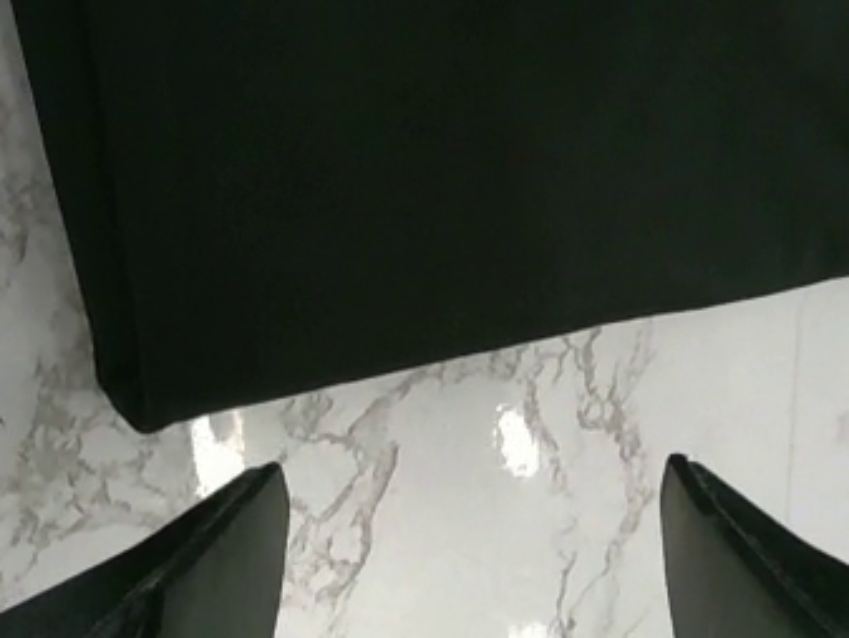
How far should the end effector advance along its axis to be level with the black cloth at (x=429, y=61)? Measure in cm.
around 6.3 centimeters
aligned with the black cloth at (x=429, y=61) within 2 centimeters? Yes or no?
no
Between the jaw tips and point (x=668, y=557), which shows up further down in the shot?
point (x=668, y=557)
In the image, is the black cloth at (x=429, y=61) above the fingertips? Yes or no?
yes
